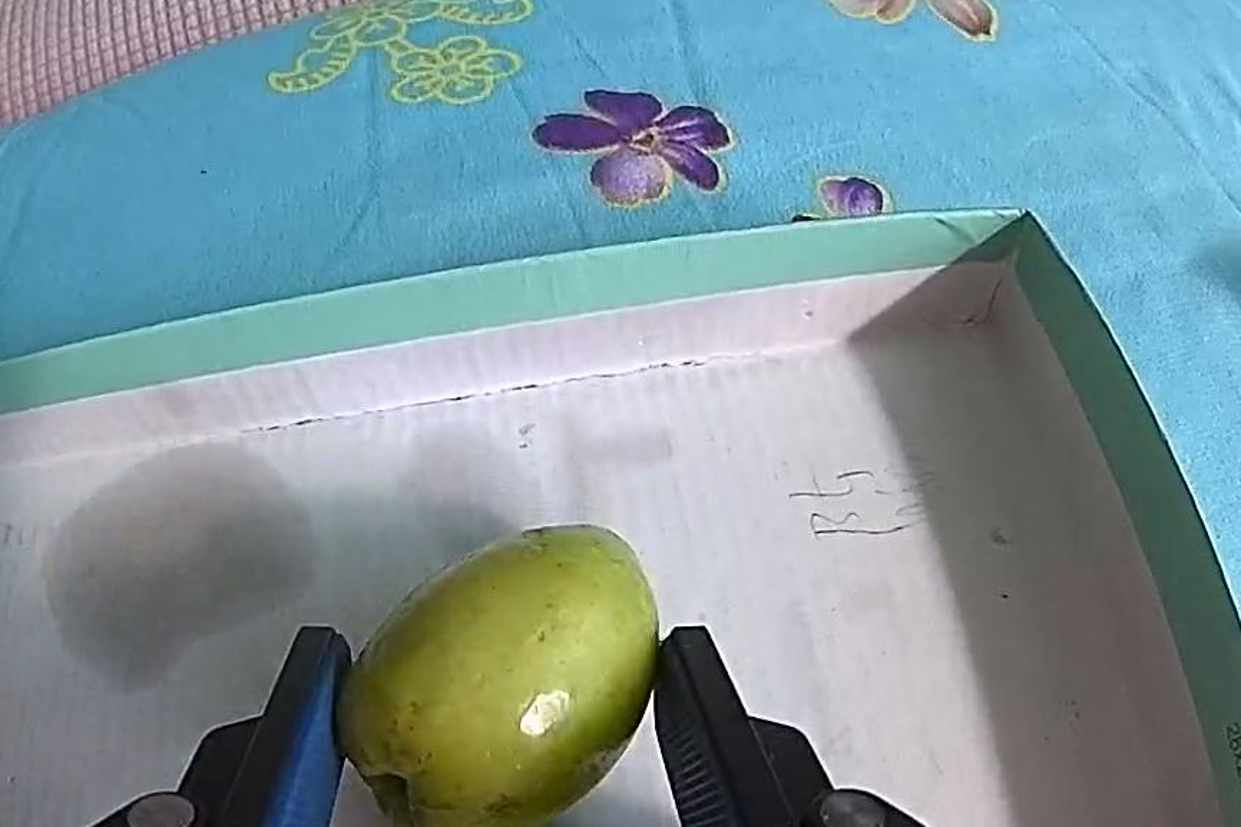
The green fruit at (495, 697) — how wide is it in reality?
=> 46 millimeters.
